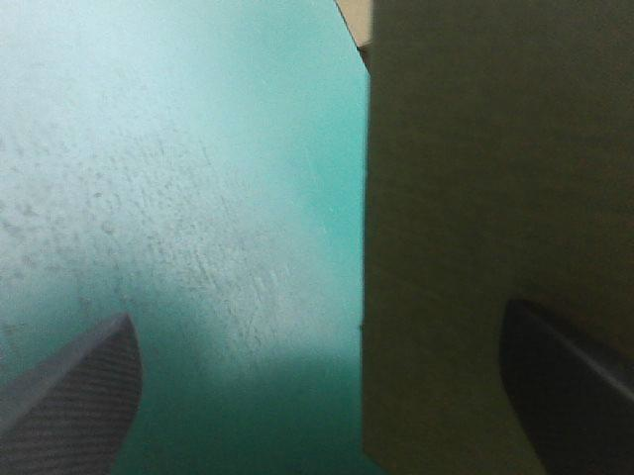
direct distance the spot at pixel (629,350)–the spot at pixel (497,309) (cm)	3.0
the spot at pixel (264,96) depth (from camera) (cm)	58.9
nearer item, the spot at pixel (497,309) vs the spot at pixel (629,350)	spot at pixel (629,350)
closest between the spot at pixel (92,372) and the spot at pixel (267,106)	spot at pixel (92,372)
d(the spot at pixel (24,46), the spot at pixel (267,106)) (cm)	27.6
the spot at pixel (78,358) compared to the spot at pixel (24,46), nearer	spot at pixel (78,358)
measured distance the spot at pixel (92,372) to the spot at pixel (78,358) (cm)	0.5
